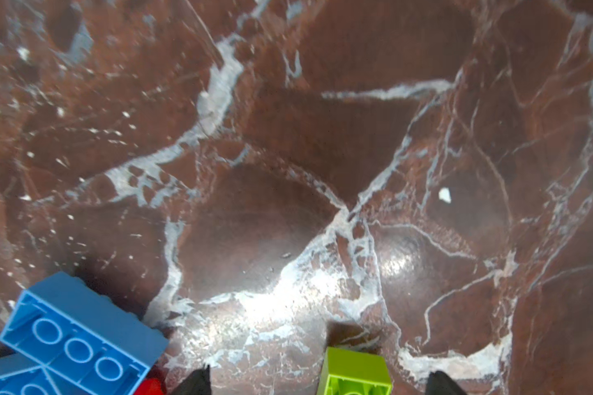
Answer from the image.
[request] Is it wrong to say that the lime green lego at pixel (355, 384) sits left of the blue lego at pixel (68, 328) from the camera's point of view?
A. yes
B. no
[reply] A
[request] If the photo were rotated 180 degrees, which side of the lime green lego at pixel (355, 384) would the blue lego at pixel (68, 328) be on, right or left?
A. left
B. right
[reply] B
